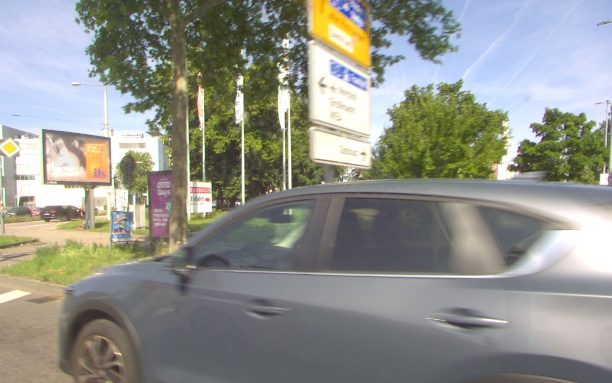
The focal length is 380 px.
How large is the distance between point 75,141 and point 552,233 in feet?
78.7

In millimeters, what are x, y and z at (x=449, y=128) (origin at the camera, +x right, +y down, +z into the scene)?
(4359, -1828, 11912)

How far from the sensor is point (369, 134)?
7.17 metres

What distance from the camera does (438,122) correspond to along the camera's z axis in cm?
1223

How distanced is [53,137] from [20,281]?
15423 mm

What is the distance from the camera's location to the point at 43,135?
19.6 metres

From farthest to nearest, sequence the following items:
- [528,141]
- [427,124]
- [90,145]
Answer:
[528,141] → [90,145] → [427,124]

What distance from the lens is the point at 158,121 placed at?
849cm

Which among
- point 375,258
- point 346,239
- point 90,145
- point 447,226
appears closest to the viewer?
point 447,226

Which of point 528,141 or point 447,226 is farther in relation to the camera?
point 528,141

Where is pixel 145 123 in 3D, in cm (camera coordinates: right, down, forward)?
(-355, -143, 826)

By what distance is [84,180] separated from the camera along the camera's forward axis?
21.2 m

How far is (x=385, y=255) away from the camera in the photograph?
105 inches

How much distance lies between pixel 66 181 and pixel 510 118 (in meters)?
23.5

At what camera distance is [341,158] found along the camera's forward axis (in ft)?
20.8

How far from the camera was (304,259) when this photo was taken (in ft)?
12.0

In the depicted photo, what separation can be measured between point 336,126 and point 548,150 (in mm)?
28313

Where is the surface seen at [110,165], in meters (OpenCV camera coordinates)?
(-11.86, -1.49, 22.51)

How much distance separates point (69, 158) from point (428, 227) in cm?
2339

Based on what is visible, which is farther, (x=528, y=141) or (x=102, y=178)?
(x=528, y=141)

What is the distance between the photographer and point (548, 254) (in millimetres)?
1735

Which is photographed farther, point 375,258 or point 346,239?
point 375,258

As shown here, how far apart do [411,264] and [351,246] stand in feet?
4.19
